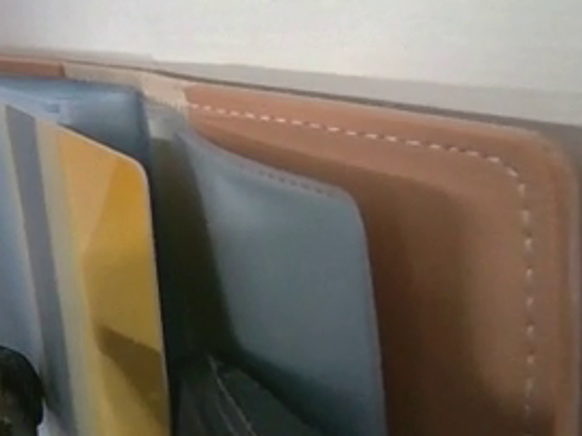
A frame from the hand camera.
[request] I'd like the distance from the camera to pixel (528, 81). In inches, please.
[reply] I'd estimate 3.8 in.
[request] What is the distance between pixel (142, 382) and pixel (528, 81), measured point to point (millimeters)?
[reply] Around 78 mm.
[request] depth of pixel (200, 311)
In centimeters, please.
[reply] The depth is 14.2 cm.
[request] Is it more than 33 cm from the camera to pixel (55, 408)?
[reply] No
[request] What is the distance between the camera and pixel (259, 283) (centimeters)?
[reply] Around 12.7 cm.
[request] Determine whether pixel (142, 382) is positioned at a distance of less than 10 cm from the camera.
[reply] No
